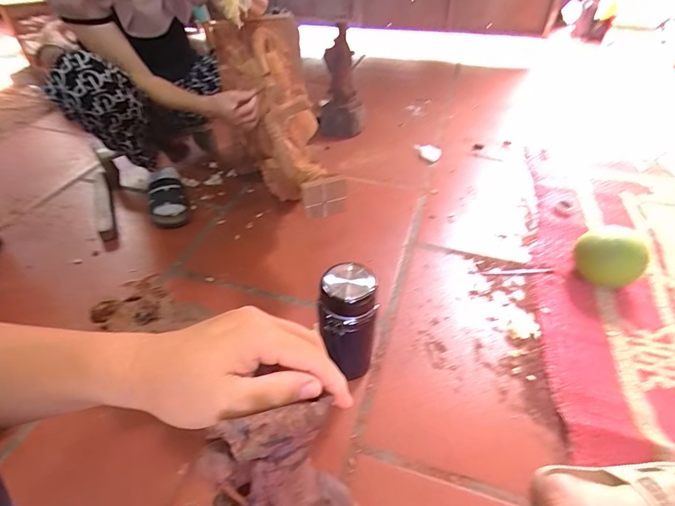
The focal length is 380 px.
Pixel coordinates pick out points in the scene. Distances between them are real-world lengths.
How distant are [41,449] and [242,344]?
1.858 ft

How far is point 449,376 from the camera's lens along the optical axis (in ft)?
2.27

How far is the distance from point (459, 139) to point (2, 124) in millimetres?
1619

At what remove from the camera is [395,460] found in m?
0.59

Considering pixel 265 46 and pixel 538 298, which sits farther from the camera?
pixel 265 46

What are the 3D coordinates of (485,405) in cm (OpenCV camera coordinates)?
(25.1, 25.9, 64.9)

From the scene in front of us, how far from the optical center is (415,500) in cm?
55.2

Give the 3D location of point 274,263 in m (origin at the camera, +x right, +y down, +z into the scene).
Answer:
(-0.148, 0.025, 0.905)

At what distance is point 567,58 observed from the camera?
6.020 ft

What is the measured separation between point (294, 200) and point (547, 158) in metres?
0.85

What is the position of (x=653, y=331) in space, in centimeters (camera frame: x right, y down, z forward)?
(61.7, 15.3, 74.9)

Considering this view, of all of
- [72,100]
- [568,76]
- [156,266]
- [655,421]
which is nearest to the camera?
[655,421]

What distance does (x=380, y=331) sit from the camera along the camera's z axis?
2.515 ft

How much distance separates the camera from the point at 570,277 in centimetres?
86.3

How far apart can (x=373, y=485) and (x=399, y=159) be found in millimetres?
926

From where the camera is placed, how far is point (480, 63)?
1823mm

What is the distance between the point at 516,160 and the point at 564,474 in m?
0.98

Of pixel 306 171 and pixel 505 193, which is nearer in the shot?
pixel 306 171

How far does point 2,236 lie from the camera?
3.186 ft

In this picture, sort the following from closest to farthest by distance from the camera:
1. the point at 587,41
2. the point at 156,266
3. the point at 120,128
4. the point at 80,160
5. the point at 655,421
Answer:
1. the point at 655,421
2. the point at 120,128
3. the point at 156,266
4. the point at 80,160
5. the point at 587,41

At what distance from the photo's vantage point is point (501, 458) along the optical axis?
58.6 cm

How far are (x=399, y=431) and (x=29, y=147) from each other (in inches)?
58.55

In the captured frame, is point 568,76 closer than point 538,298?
No
